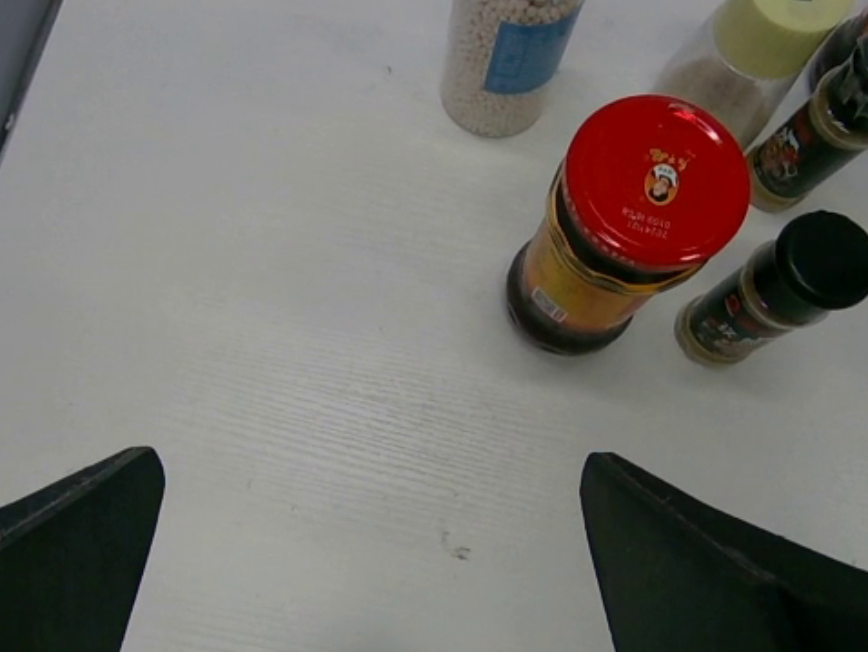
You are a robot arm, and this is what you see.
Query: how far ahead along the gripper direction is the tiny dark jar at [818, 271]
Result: 123mm
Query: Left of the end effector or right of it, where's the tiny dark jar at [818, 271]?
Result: right
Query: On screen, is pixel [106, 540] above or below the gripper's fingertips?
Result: below
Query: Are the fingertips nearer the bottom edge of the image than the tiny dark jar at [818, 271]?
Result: yes
